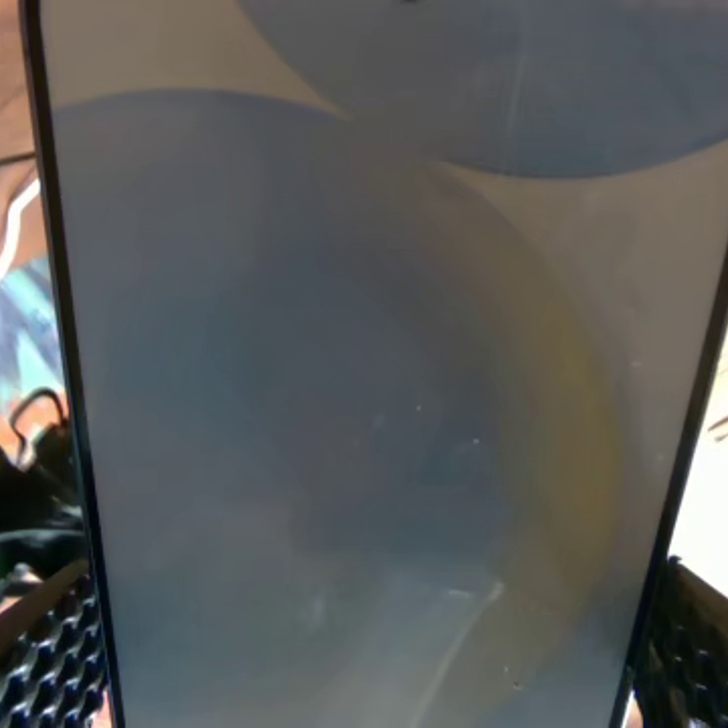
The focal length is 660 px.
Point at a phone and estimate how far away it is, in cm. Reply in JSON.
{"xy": [399, 199], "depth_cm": 7.1}
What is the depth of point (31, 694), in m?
0.07
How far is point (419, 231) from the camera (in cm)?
7.2
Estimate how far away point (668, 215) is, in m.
0.07
